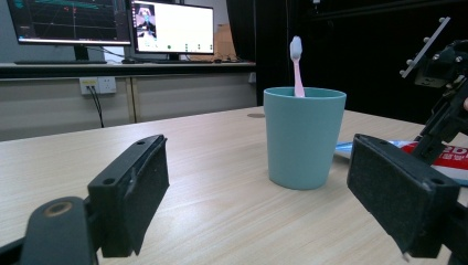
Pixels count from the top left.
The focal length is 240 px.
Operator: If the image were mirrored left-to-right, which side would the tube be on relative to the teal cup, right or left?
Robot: Left
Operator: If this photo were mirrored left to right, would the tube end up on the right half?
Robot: No
